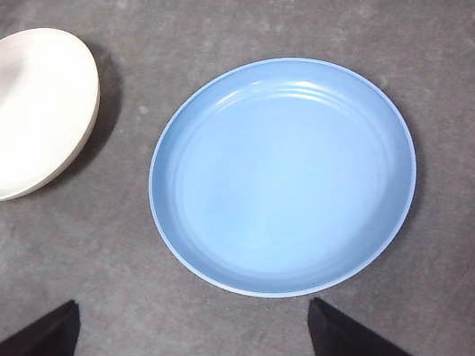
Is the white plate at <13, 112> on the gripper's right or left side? Left
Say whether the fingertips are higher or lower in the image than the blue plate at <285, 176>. Lower
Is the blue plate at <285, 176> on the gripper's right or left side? Right
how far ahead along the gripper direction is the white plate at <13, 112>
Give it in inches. 13.4 inches
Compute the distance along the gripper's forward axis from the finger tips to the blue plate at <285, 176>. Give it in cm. 21.2 centimeters
